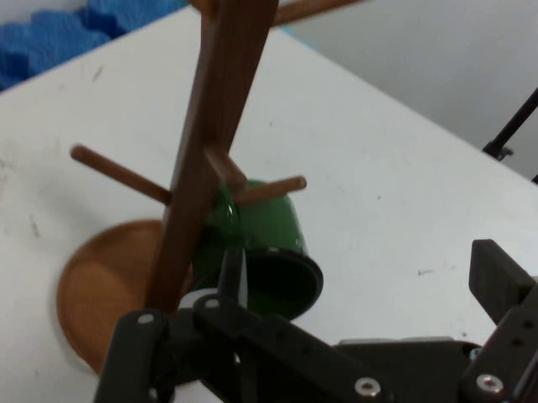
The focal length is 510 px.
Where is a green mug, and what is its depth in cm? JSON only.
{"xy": [284, 279], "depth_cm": 36.0}
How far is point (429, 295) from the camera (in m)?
0.50
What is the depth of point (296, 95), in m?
0.65
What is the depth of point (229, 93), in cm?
24.4
